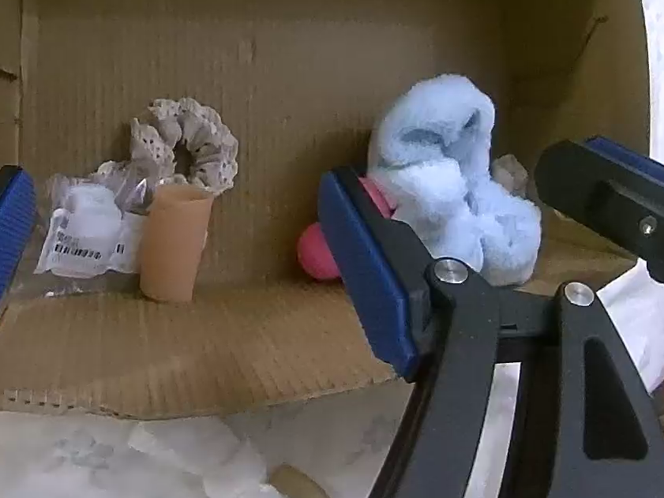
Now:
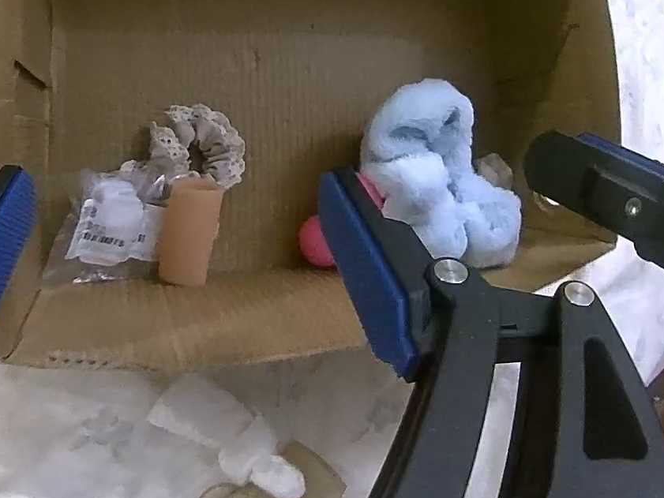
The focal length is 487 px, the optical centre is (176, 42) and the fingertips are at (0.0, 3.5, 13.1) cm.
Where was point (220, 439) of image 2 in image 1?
[204, 466]
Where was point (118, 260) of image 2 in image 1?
[94, 272]
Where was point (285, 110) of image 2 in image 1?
[284, 107]
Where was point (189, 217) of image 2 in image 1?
[173, 228]
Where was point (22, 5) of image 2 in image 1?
out of view
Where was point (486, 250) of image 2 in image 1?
[503, 268]
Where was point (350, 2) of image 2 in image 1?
out of view
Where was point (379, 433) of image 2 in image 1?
[375, 453]
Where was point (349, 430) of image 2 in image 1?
[344, 452]
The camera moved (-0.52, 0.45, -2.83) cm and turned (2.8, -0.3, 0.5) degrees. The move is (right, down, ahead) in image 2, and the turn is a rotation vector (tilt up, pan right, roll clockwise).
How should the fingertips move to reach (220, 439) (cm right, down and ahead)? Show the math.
In image 1: (204, 466)
Lens distortion: too large to triangulate
Estimated depth: about 16.3 cm
Right of the camera: about 2.0 cm
Down from the camera: about 17.7 cm
Offset = (right, down, depth) - fingertips = (2.0, 17.7, 16.3) - (0.0, 3.5, 13.1) = (2.0, 14.2, 3.2) cm
If I closed now, would that point be between the fingertips? no
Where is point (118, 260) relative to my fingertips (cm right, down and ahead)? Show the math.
In image 1: (94, 272)
Lens distortion: too large to triangulate
Estimated depth: about 20.3 cm
Right of the camera: about -2.6 cm
Down from the camera: about 9.8 cm
Offset = (right, down, depth) - fingertips = (-2.6, 9.8, 20.3) - (0.0, 3.5, 13.1) = (-2.6, 6.3, 7.2) cm
If I closed now, would that point be between the fingertips? no
